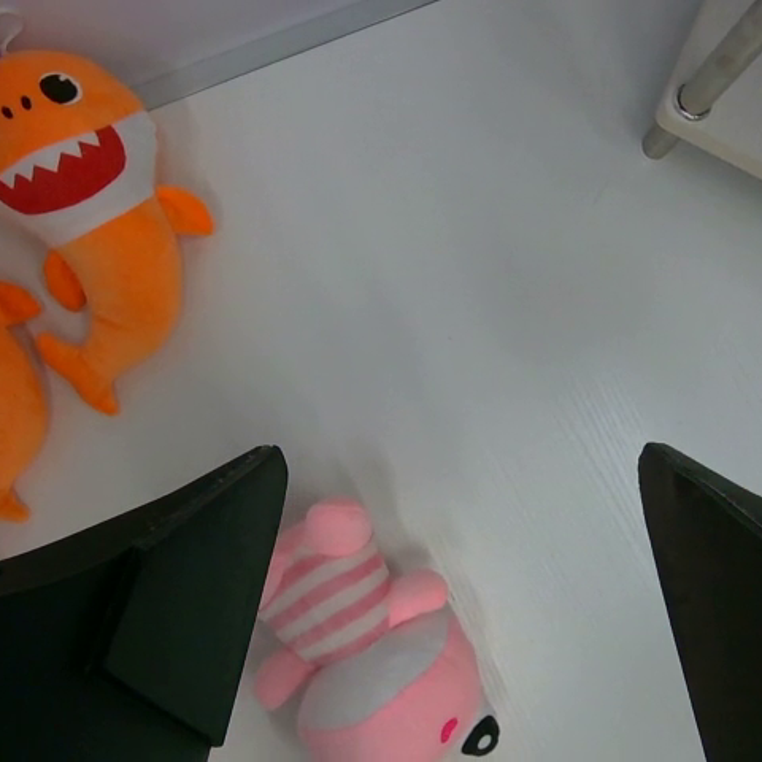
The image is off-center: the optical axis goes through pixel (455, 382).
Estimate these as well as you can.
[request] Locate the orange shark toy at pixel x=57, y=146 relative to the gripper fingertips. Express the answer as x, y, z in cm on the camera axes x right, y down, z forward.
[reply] (-23.7, -15.9, 21.5)
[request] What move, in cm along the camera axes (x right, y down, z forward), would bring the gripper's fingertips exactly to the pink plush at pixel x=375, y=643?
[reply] (-5.0, 14.0, 22.6)
